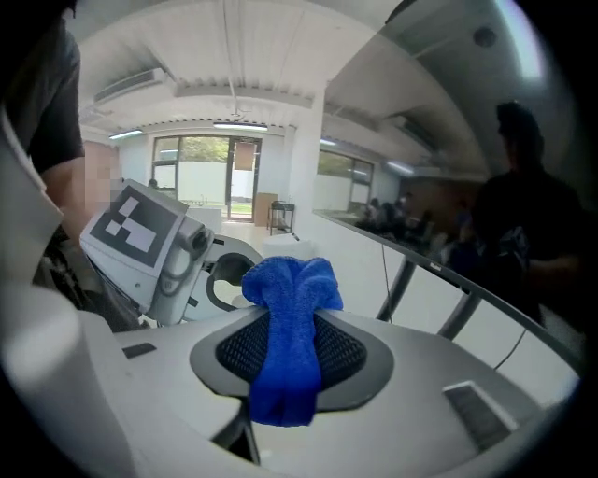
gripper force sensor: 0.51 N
- How far is the bunched blue cloth at (290, 327) away from the spot at (390, 179), in m? Round it.
- Looks like 0.4 metres.
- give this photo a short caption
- a blue cloth in front of the camera in a bright room.
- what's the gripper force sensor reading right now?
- it's reading 0.51 N.
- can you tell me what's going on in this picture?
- a blue cloth is draped over a dark mesh piece on a grey surface, with a device carrying a black and white marker on the left and a big dark screen reflecting a person on the right.
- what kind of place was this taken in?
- a bright indoor room
- Could you check which is nearer to the camera, the spot at (306, 114) or the bunched blue cloth at (290, 327)?
- The nearer one is the bunched blue cloth at (290, 327).
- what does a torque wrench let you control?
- how tightly a bolt is turned
- Estimate the distance between the camera and the spot at (250, 159). Answer in m. Round it.
- That's 3.4 metres.
